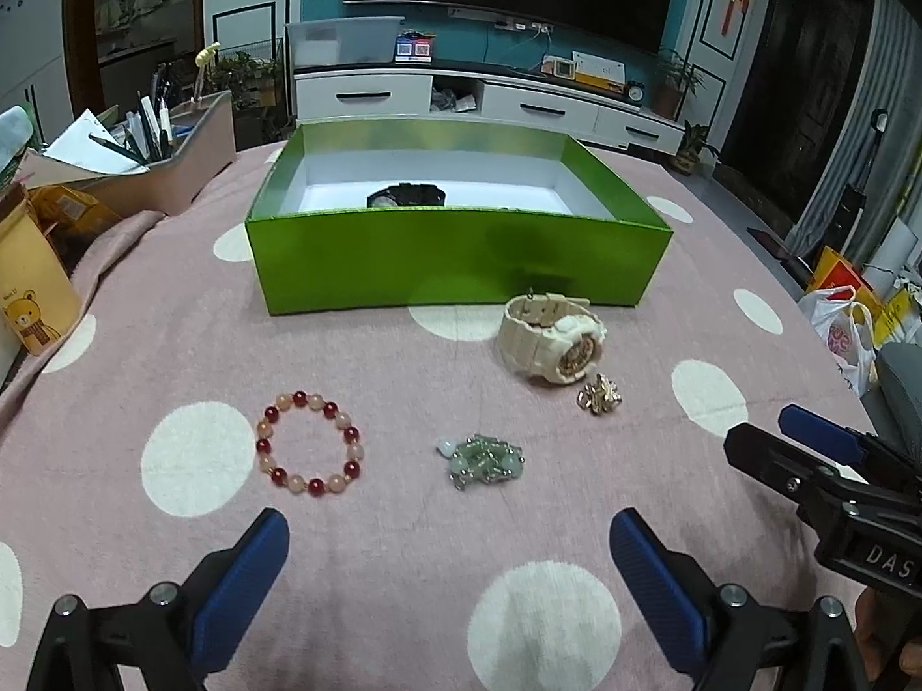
Q: Moving the gold flower-shaped brooch toward the glossy bright-green rectangular cardboard box located at (455,262): up or down, as seen in the picture?
A: up
Q: Does the gold flower-shaped brooch have to move left or right to be centred horizontally in the picture?
A: left
Q: Quick check: is the cream plastic watch less than 4 inches wide? Write 1 for yes and 0 for no.
A: 1
